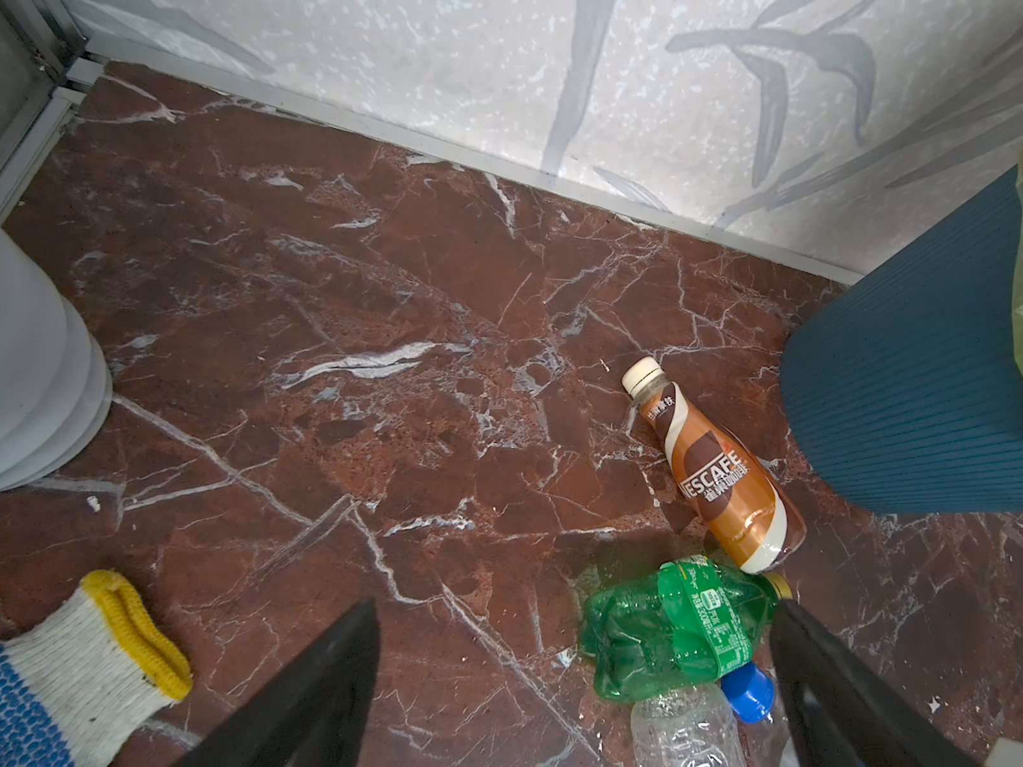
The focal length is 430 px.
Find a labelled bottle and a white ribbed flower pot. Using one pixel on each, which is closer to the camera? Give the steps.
Labelled bottle: pixel (732, 491), depth ≈ 30.3 cm
White ribbed flower pot: pixel (62, 371), depth ≈ 19.7 cm
Compare the depths: 19.7 < 30.3
Answer: white ribbed flower pot
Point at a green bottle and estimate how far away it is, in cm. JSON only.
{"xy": [676, 627], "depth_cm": 27.7}
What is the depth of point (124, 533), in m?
0.233
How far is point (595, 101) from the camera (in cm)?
37.8
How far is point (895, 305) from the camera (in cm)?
32.2
